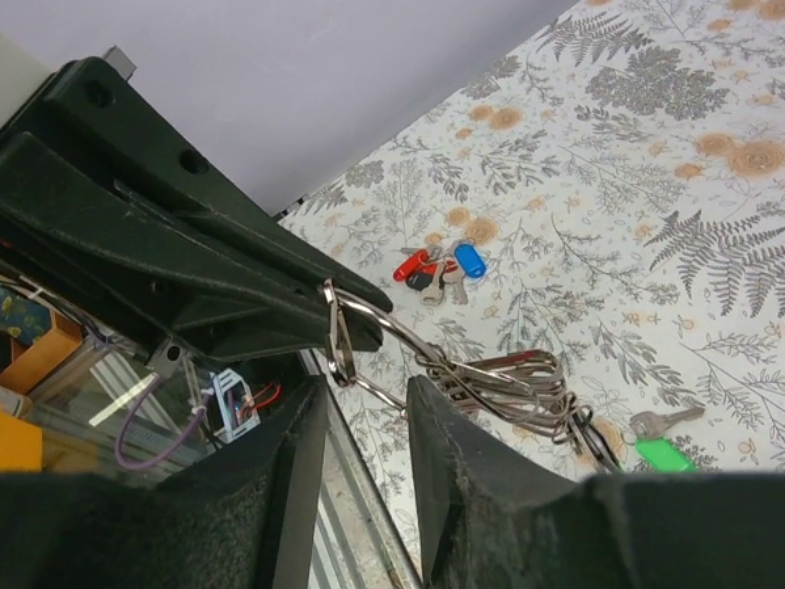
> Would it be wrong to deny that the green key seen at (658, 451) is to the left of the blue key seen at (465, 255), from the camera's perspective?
no
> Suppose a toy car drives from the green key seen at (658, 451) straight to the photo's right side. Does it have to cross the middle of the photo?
no
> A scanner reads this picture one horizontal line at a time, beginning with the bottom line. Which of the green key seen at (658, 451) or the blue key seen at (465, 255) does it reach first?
the green key
